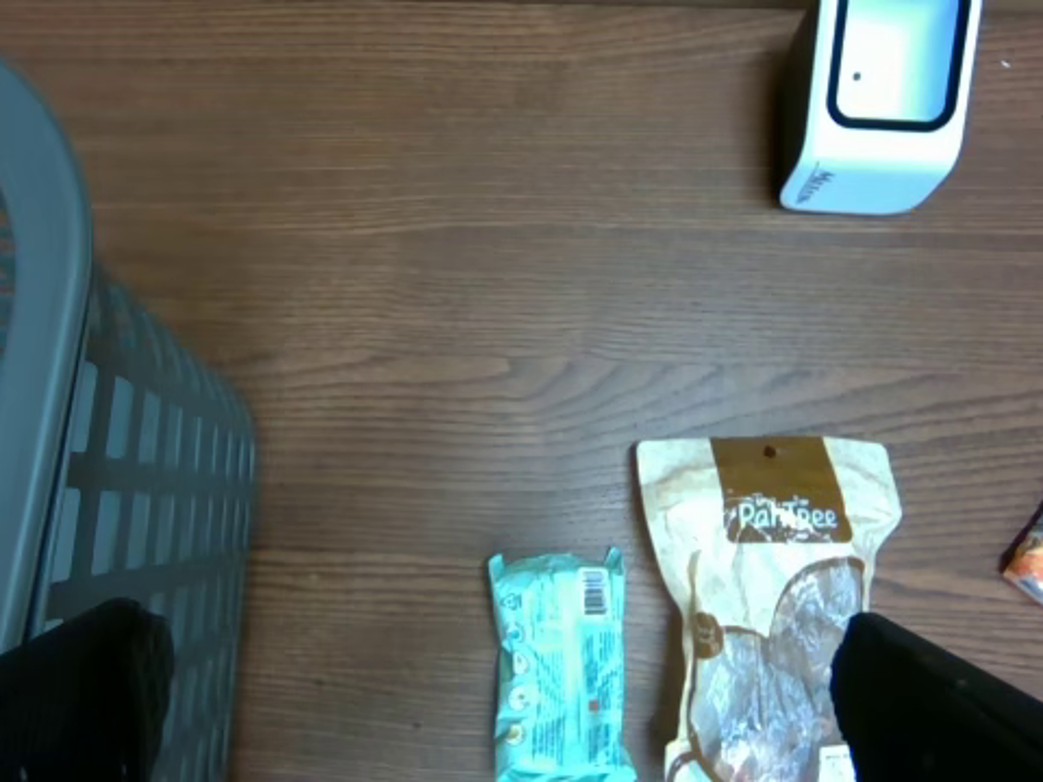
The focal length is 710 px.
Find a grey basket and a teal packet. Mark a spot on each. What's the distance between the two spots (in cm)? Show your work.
Grey basket: at (27, 448), depth ≈ 13.1 cm
Teal packet: at (559, 594), depth ≈ 39.6 cm
Difference in the image plane ≈ 15.9 cm
Depth difference = 39.6 − 13.1 = 26.5 cm
Straight-line distance = √(difference in the image plane² + depth difference²) = √(15.9² + 26.5²) = 30.9 cm
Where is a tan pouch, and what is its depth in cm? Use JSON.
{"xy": [770, 509], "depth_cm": 39.1}
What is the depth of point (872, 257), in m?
0.451
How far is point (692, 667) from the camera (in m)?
0.372
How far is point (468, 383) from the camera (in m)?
0.439
